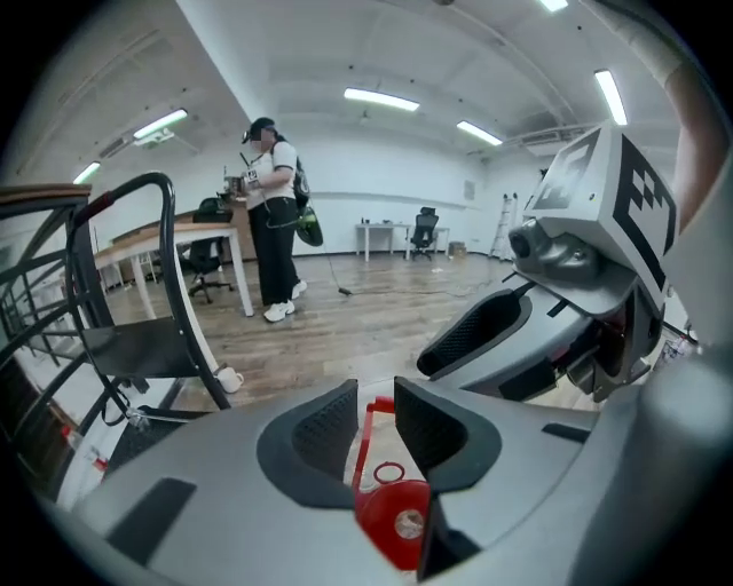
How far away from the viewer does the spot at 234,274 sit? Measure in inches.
102.4 in
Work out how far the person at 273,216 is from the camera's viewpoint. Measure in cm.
105.3 cm
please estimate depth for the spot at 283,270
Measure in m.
1.221 m
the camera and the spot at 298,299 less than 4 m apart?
Yep
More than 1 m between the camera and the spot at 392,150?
Yep
